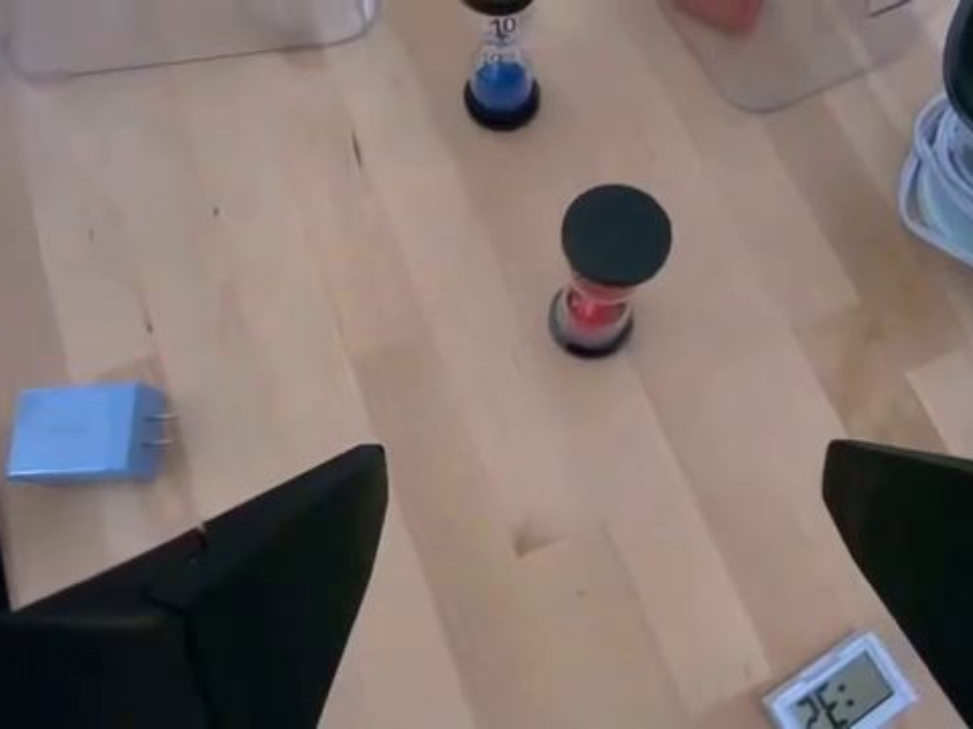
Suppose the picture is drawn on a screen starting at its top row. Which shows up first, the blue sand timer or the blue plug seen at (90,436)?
The blue sand timer
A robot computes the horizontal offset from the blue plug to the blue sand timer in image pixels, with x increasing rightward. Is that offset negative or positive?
Positive
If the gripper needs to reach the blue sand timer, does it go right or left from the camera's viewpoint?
Left
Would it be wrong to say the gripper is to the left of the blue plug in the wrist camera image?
Yes
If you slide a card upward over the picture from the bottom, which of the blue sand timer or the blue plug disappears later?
The blue sand timer
